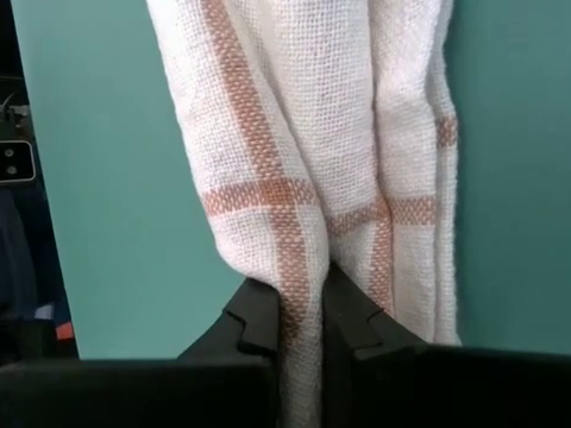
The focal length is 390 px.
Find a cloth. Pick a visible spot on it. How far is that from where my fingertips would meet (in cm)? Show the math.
Where the fingertips would meet: pixel (280, 281), depth ≈ 10.9 cm
Cloth: pixel (309, 90), depth ≈ 9.6 cm
Forward = object depth − fingertip depth = 9.6 − 10.9 = -1.3 cm
Right of the fingertips ≈ 0.6 cm
Down from the fingertips ≈ -5.0 cm
Total distance = √(forward² + right² + down²) = √((-1.3)² + 0.6² + (-5.0)²) = 5.2 cm
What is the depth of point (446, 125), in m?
0.097
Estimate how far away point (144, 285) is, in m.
0.228
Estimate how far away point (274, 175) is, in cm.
9.3
